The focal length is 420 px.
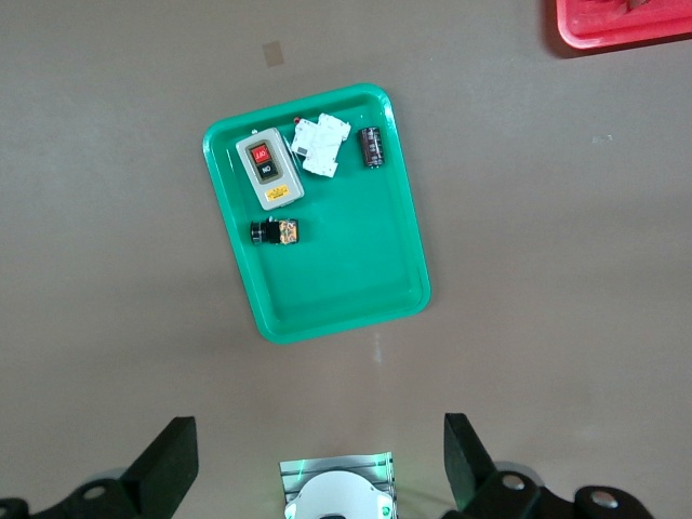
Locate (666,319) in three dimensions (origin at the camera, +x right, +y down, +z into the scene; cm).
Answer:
(49.6, 8.7, 64.9)

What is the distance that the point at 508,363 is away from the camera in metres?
0.667

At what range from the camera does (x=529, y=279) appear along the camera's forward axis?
2.088ft

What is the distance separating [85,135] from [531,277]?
0.685 m

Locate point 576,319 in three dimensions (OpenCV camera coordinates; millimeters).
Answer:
(355, 86, 650)

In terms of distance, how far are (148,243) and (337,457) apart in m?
0.464

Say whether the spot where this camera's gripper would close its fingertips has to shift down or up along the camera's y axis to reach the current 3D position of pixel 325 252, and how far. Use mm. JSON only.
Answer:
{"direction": "up", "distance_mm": 80}

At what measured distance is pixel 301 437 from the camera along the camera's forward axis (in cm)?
70.0

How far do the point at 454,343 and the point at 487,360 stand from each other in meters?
0.061

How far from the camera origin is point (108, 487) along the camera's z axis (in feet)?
0.348

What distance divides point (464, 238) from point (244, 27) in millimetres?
424

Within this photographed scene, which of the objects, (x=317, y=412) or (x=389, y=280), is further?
(x=317, y=412)

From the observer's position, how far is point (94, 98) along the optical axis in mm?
582

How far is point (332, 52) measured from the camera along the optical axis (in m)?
0.567

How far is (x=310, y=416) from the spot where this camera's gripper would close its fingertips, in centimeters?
56.2

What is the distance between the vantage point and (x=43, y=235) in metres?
0.625

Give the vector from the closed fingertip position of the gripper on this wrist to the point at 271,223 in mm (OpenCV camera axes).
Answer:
(-99, -120, 429)

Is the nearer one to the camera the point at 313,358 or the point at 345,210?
the point at 345,210

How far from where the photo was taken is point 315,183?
0.604 meters

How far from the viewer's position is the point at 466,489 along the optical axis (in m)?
0.120

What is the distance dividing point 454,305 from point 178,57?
531 millimetres

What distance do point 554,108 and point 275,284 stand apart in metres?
0.474

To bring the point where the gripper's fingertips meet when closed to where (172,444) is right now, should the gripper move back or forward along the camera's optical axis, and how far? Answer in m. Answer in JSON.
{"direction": "back", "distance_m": 0.034}

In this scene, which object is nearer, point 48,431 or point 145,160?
point 145,160

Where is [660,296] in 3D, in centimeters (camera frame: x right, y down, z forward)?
(48.0, 5.0, 64.1)
